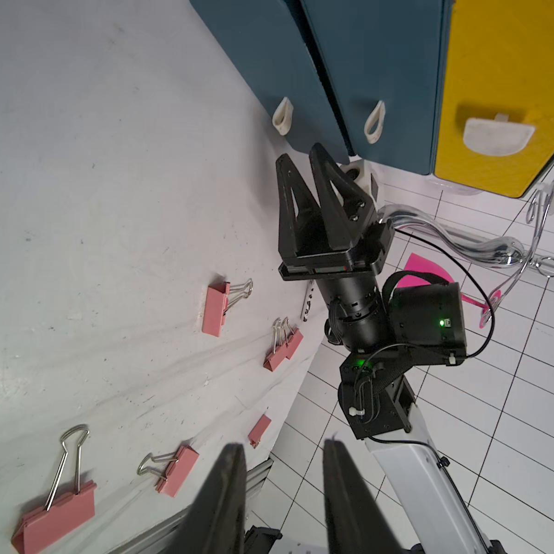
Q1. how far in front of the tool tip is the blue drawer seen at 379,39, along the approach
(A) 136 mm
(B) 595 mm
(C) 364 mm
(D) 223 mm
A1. A

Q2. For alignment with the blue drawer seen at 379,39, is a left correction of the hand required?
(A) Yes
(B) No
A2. B

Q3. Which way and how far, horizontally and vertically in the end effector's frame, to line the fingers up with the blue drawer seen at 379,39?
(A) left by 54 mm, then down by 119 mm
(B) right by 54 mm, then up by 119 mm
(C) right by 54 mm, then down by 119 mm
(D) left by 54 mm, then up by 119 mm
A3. B

